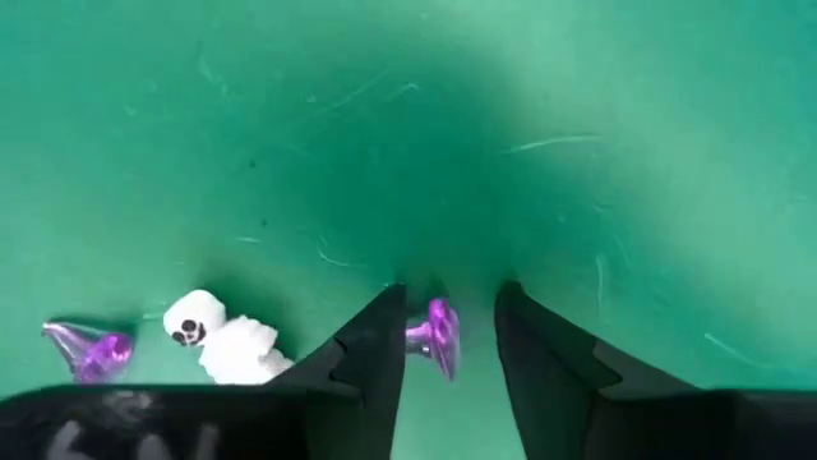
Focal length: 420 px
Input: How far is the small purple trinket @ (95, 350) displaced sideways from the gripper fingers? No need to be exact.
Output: Left by 10 cm.
